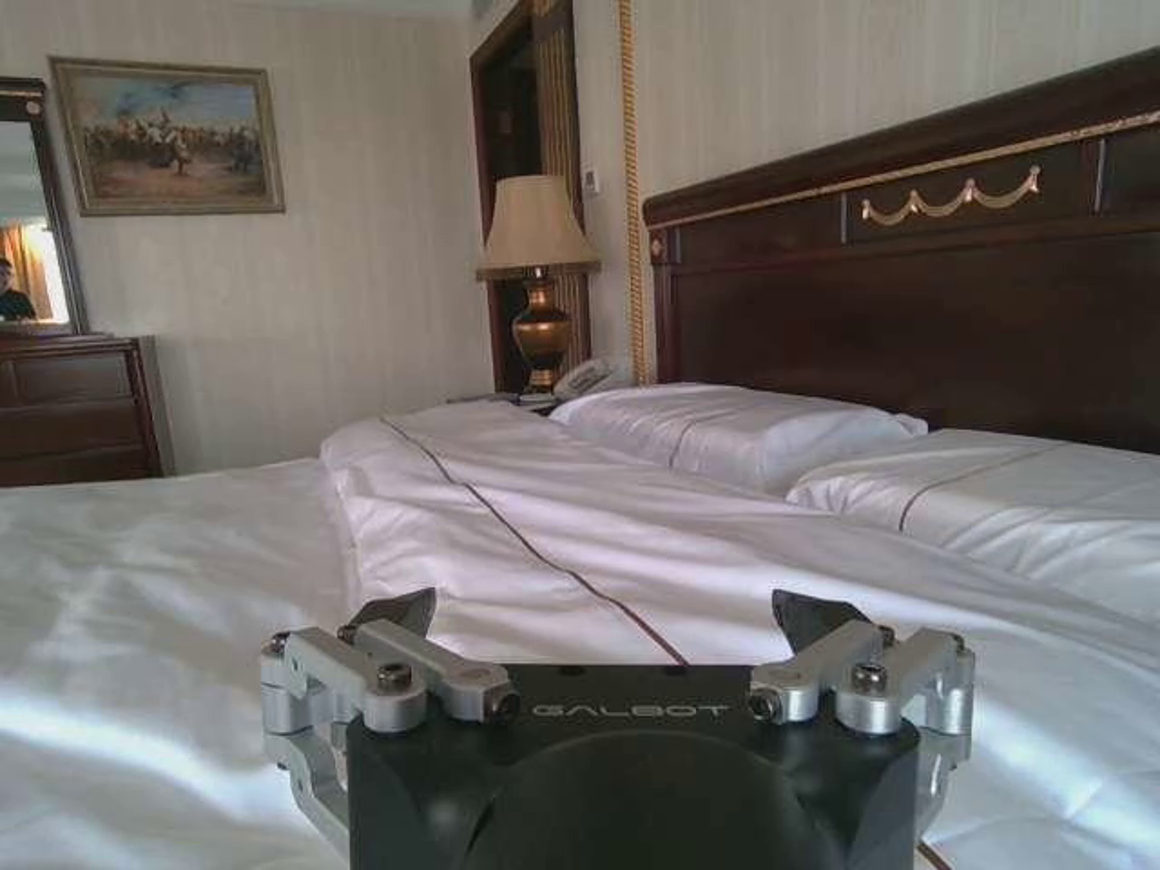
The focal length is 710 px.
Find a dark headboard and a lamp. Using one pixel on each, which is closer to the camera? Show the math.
Dark headboard: at (1001, 312), depth ≈ 117.1 cm
Lamp: at (537, 243), depth ≈ 232.6 cm
Compare the depths: 117.1 < 232.6
Answer: dark headboard
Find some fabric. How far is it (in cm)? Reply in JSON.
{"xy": [751, 439], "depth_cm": 125.0}
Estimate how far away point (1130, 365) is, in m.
1.011
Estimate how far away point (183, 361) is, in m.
3.196
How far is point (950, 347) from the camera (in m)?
1.265
